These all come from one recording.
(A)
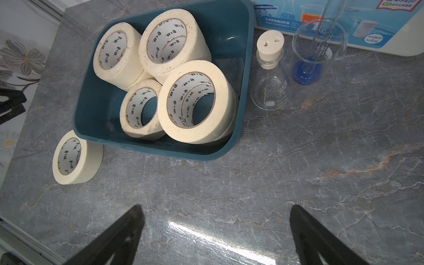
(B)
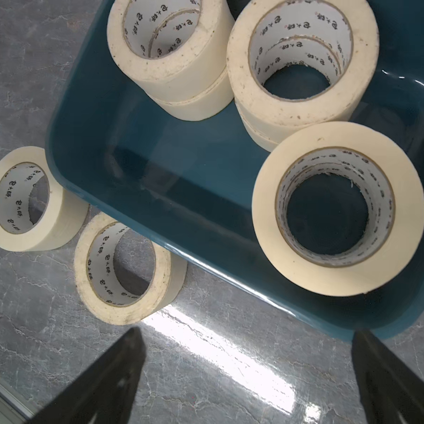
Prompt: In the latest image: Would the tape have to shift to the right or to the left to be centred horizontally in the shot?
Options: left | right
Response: left

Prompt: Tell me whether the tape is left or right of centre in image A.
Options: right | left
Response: left

